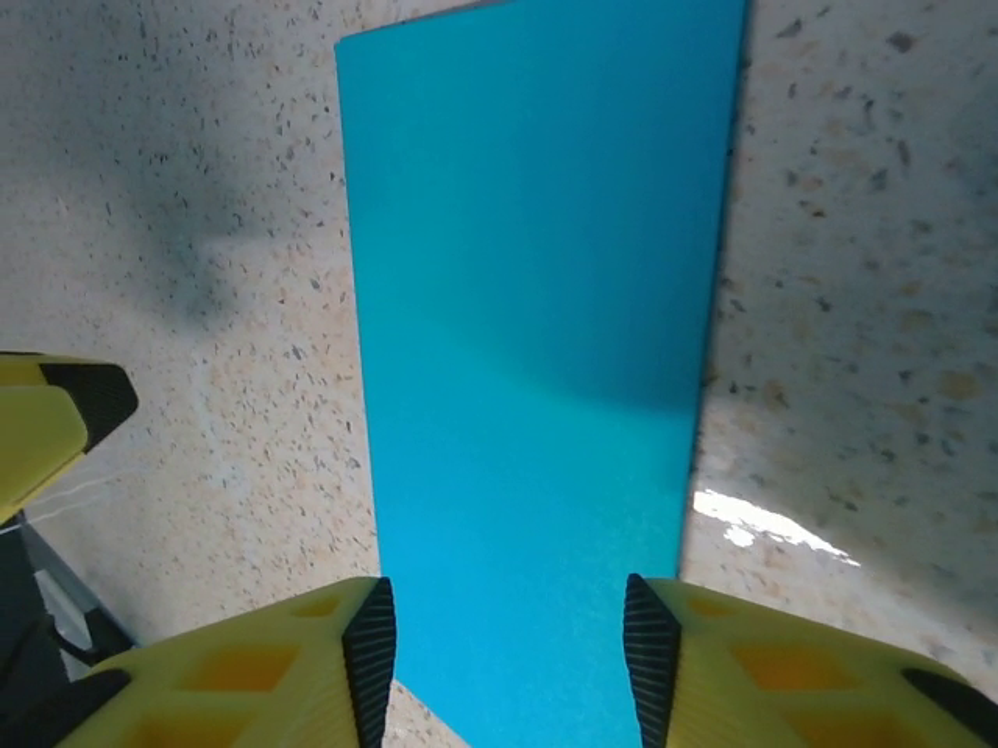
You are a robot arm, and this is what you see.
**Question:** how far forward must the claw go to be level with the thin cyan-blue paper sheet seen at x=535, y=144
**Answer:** 2.1 inches.

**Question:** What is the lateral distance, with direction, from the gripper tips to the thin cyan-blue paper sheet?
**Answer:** Right by 0.2 inches.

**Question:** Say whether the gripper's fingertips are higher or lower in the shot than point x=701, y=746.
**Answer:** Higher.

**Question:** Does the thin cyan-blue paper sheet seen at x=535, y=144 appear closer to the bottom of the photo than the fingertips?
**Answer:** No.

